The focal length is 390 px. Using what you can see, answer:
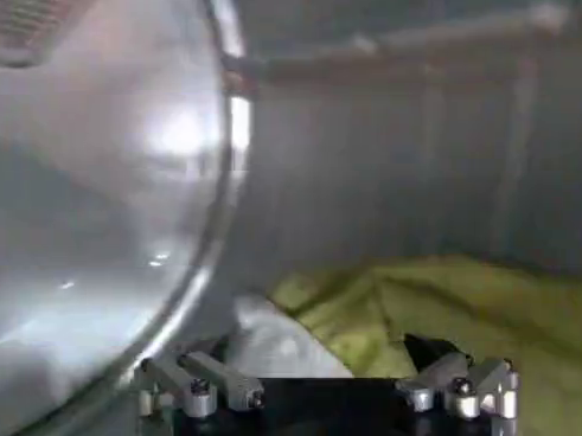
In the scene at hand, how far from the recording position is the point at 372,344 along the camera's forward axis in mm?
275

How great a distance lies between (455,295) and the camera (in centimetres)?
25.4

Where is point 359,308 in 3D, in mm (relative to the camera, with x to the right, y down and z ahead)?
(51, 66, 286)

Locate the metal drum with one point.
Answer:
(59,202)

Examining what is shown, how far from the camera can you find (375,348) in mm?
274

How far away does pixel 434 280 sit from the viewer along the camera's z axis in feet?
0.865

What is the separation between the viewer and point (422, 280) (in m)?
0.268

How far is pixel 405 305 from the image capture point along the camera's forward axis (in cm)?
26.5

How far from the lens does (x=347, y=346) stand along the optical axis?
28.2cm

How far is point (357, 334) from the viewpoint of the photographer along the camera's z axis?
0.921ft
